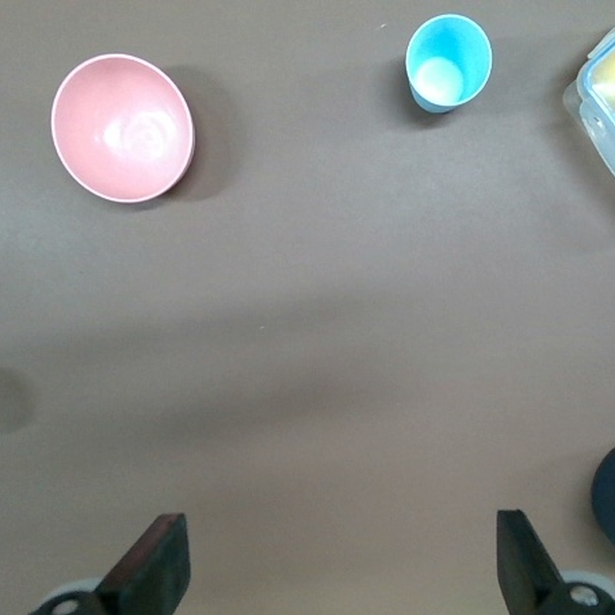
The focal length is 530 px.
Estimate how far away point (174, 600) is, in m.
0.14
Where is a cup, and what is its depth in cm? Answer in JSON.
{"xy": [450, 48], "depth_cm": 51.0}
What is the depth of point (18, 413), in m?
0.60
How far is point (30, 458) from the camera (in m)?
0.61
